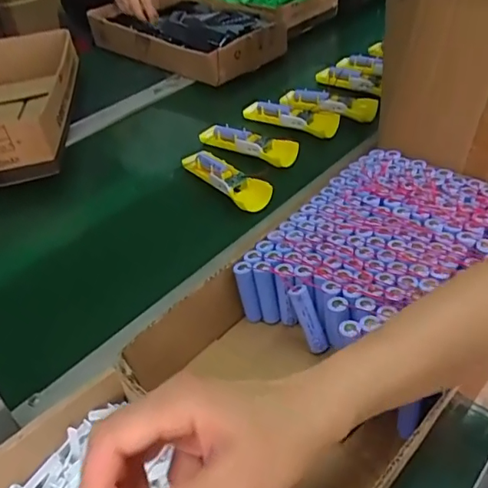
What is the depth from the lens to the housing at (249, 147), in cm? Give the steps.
Edge pixels: (201, 132), (297, 157)
Actual span across the view ≈ 14.6 cm
Span in pixels = √((297 − 201)² + (157 − 132)²) = 99 px
Focal length ≈ 510 px
Depth = focal length × actual span / span in pixels = 510 × 14.6 / 99 = 75.2 cm
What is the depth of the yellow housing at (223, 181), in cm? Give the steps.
Edge pixels: (182, 158), (269, 203)
Actual span across the view ≈ 13.3 cm
Span in pixels = √((269 − 182)² + (203 − 158)²) = 98 px
Depth = focal length × actual span / span in pixels = 510 × 13.3 / 98 = 69.2 cm
